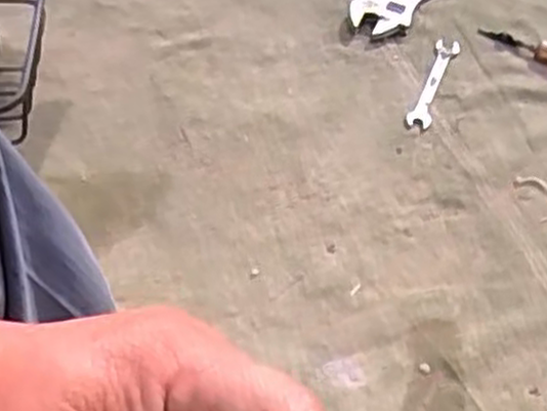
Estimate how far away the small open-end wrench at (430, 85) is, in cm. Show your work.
Edge pixels: (454, 41), (418, 128)
Physical span parallel to the image plane ≈ 11.2 cm
Span in the image = sqrt((454 - 418)^2 + (128 - 41)^2) = 94 px
Focal length ≈ 810 px
Depth = focal length * physical span / span in the image = 810 * 11.2 / 94 = 96.5 cm
